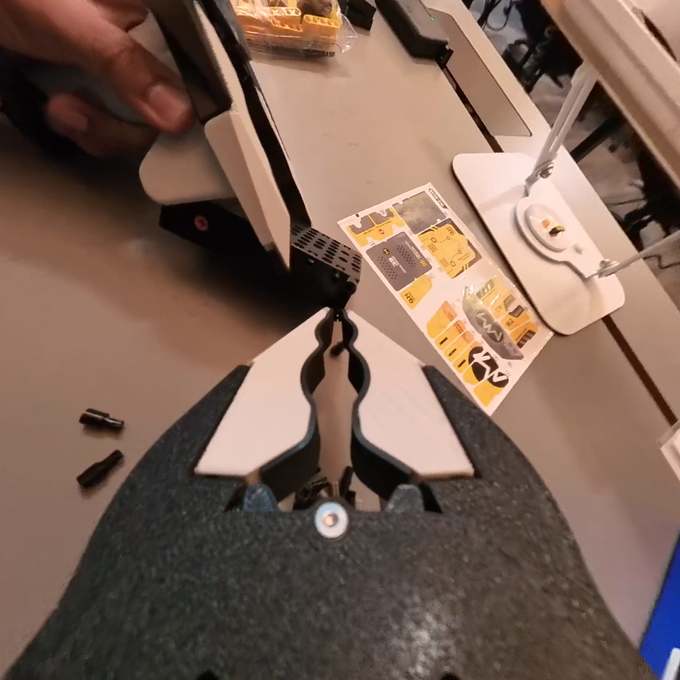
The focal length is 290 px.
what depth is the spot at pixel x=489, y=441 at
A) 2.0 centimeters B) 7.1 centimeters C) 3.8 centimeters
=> B
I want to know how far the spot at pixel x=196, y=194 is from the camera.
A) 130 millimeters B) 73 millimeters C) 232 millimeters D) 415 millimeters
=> A
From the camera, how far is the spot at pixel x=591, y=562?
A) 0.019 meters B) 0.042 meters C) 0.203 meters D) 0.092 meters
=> C
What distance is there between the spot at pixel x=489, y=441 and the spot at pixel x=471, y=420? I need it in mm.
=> 7 millimeters
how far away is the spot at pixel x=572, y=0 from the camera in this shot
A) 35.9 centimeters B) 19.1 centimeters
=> B
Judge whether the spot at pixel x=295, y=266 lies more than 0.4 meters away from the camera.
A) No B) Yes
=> A
